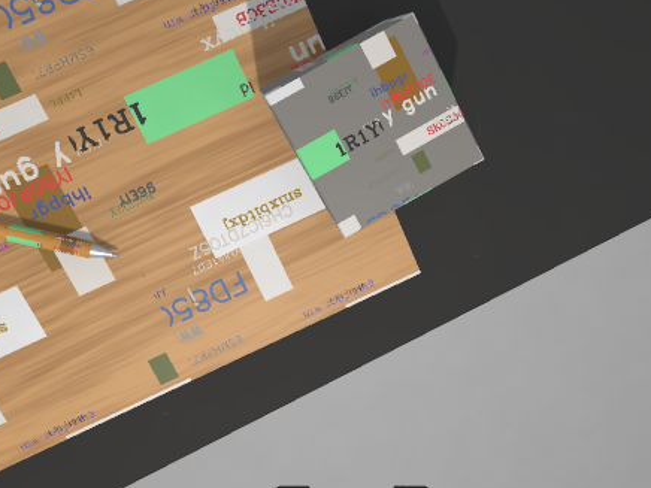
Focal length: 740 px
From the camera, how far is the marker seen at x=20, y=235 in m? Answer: 0.472
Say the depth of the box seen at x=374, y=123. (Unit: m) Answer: 0.407
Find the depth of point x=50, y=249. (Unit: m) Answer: 0.480
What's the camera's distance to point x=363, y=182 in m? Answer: 0.414
